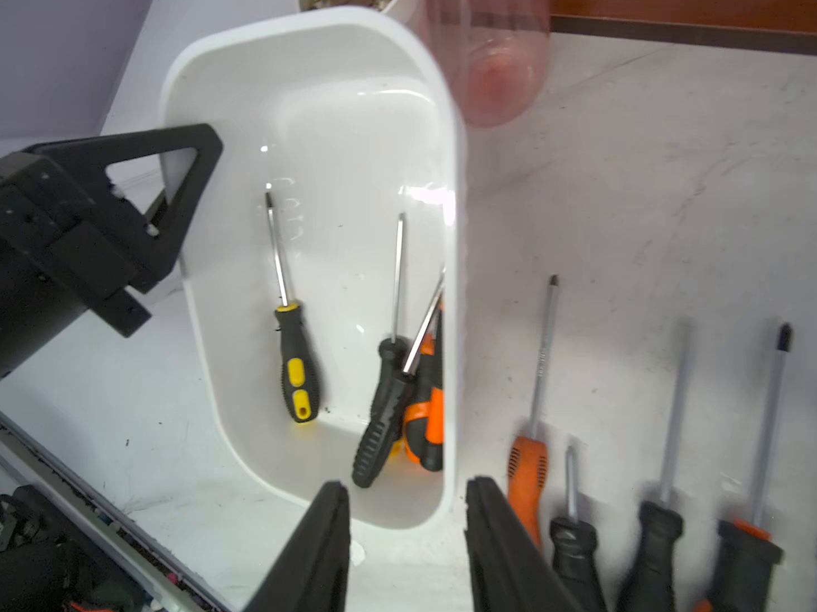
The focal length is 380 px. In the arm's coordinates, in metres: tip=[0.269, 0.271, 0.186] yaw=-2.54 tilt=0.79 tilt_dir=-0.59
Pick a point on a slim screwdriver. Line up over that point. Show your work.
Slim screwdriver: at (648, 597)
Spot straight below the gripper: (496, 437)
Error right in the picture: about 0.075 m
Error up in the picture: about -0.067 m
Picture right, in the arm's axes = (cos(yaw), sin(yaw)) = (cos(-2.54), sin(-2.54)) = (-0.824, -0.566)
Picture up, in the arm's axes = (-sin(yaw), cos(yaw)) = (0.566, -0.824)
Move = error right * picture right + error up * picture up = 0.075 * (-0.824, -0.566) + (-0.067) * (0.566, -0.824) = (-0.100, 0.013) m
Target = tip + move = (0.269, 0.271) + (-0.100, 0.013) = (0.169, 0.284) m
Length of the move = sqrt((-0.100)^2 + 0.013^2) = 0.101 m
Lined up before the move (within 0.02 m)? 0.101 >= 0.02, so no
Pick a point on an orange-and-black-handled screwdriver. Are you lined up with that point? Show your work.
Orange-and-black-handled screwdriver: at (528, 459)
Spot straight below the gripper: (496, 437)
Error right in the picture: about 0.021 m
Error up in the picture: about -0.008 m
Picture right, in the arm's axes = (cos(yaw), sin(yaw)) = (cos(-2.54), sin(-2.54)) = (-0.824, -0.566)
Picture up, in the arm's axes = (-sin(yaw), cos(yaw)) = (0.566, -0.824)
Move = error right * picture right + error up * picture up = 0.021 * (-0.824, -0.566) + (-0.008) * (0.566, -0.824) = (-0.022, -0.005) m
Target = tip + move = (0.269, 0.271) + (-0.022, -0.005) = (0.247, 0.266) m
Length of the move = sqrt((-0.022)^2 + (-0.005)^2) = 0.023 m
Lined up (within 0.02 m)? 0.023 >= 0.02, so no
